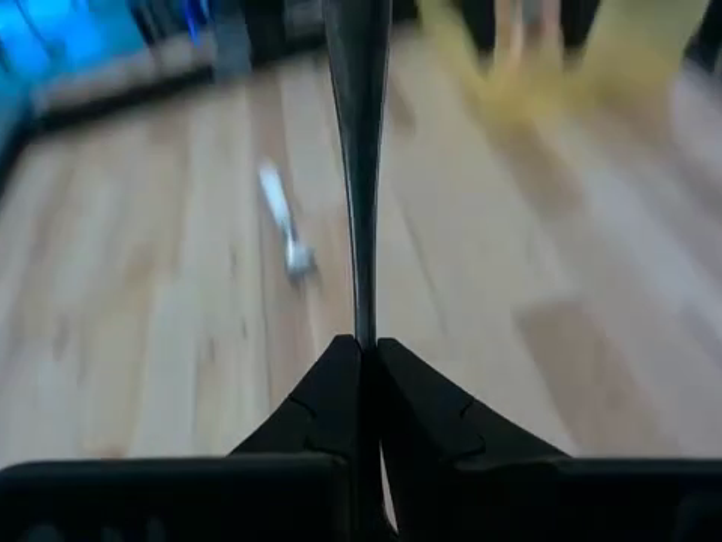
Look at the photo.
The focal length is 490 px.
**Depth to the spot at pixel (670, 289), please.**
0.313 metres

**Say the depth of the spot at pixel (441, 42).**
0.538 metres

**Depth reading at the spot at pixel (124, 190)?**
0.503 metres

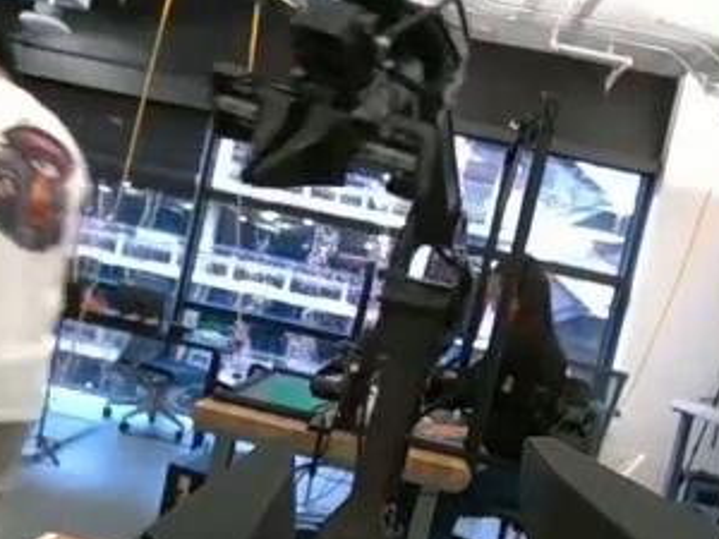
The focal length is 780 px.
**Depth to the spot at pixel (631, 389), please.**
4.631 metres

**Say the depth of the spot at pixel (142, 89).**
4.731 metres

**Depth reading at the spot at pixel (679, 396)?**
4.594 metres

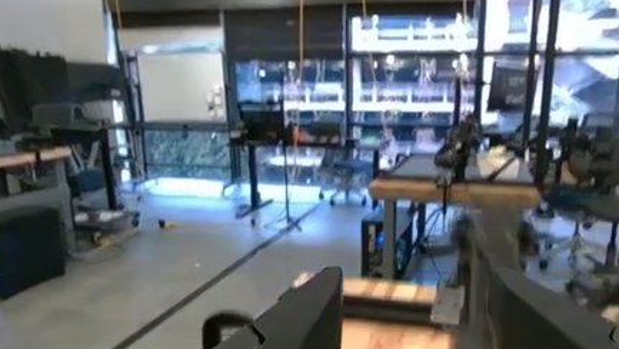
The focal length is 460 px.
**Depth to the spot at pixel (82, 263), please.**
3.370 metres

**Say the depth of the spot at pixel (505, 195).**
1.850 metres

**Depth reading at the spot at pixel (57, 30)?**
4.551 metres

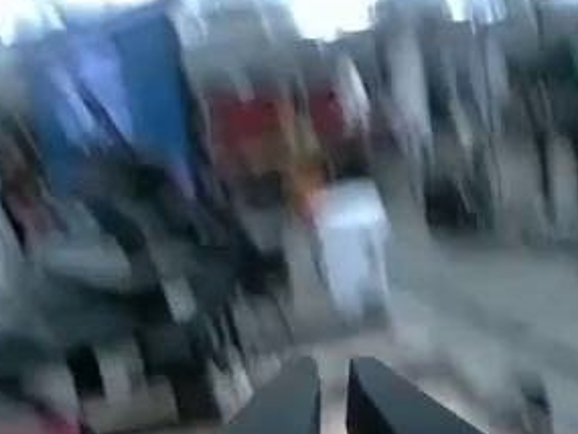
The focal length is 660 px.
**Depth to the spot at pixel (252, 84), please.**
5.035 metres

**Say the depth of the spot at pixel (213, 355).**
0.906 metres

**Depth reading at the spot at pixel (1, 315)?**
1.368 metres

